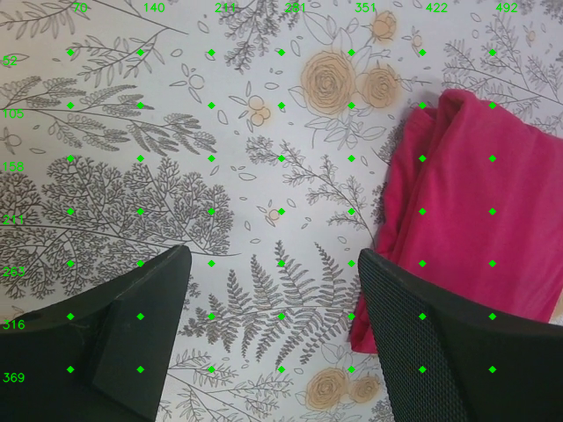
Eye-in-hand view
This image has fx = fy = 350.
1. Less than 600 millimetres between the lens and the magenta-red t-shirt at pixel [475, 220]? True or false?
True.
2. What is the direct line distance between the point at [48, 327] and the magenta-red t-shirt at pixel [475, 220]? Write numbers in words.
Two hundred eighty millimetres.
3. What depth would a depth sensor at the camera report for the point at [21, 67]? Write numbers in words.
One hundred sixty-five millimetres.
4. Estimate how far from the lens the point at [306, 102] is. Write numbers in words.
Two hundred twenty-one millimetres.
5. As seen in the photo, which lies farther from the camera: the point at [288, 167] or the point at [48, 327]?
The point at [288, 167].
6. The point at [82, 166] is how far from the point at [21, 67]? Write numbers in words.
Fifty-two millimetres.
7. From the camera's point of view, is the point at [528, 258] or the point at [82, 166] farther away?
The point at [528, 258].
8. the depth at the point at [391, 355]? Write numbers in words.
One hundred seven millimetres.
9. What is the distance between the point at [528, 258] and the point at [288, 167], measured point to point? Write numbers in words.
Two hundred twenty-nine millimetres.
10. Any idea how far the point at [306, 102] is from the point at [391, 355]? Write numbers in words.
One hundred sixty-three millimetres.
